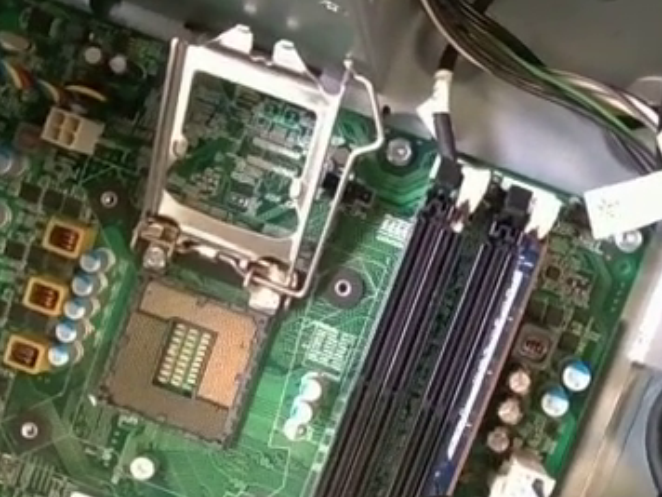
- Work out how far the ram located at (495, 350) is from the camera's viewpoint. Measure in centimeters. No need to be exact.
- 19 cm.
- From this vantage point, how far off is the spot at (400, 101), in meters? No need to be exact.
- 0.23 m.
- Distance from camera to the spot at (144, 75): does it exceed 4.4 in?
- Yes.
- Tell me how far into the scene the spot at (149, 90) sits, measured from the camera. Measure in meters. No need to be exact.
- 0.23 m.
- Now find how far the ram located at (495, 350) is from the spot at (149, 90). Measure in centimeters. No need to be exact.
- 13 cm.
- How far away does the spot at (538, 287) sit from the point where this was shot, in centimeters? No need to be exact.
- 21 cm.
